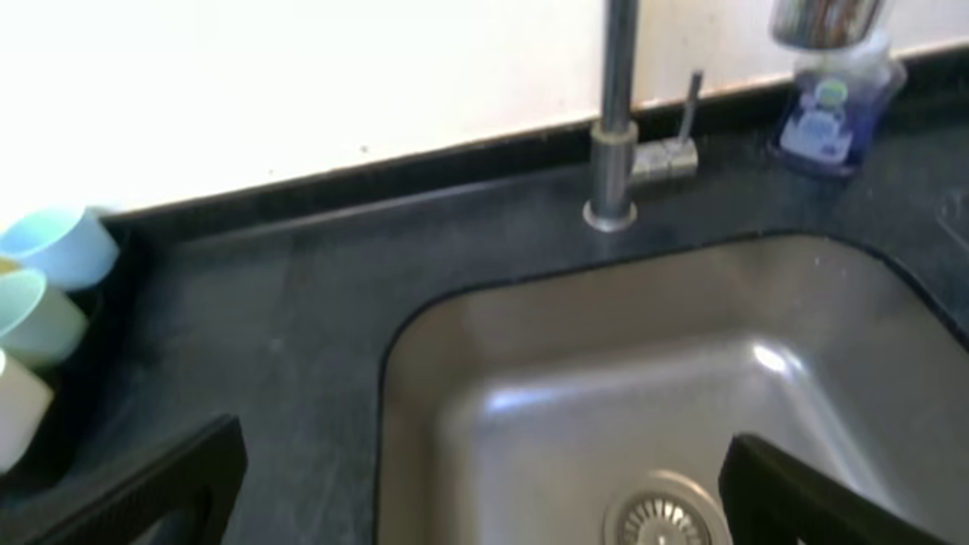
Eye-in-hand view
- fingertip plane to the faucet: 0.336 m
- the faucet lateral offset: right 0.113 m
